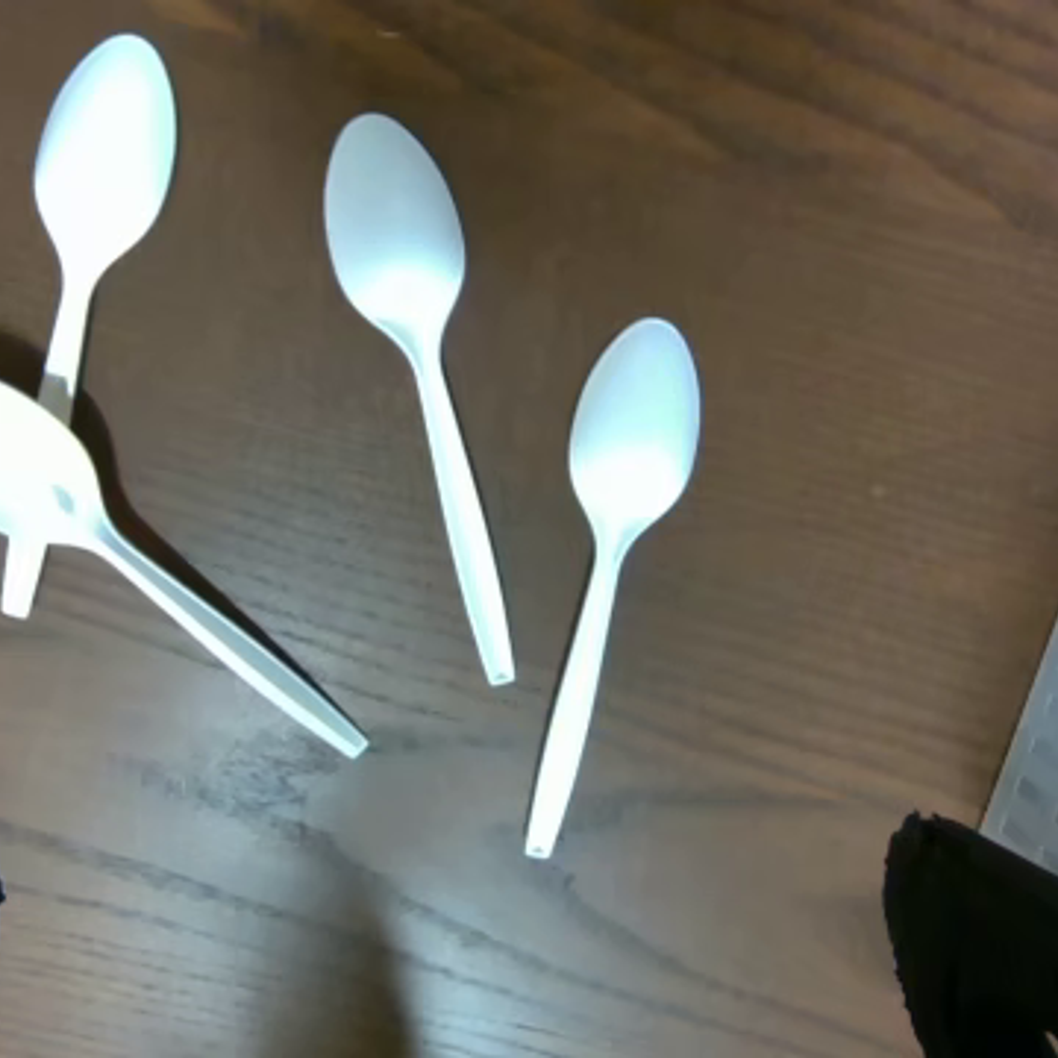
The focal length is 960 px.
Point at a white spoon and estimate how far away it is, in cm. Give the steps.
Pixel: (395, 230)
Edge pixels: (370, 116), (474, 635)
Size in pixels = √((474 - 370)² + (635 - 116)²) = 529 px
True size ≈ 15.2 cm
Distance = focal length × true size / size in pixels = 960 × 15.2 / 529 = 27.6 cm
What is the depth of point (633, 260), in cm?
27.3
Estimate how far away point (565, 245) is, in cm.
27.2
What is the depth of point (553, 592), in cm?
28.9
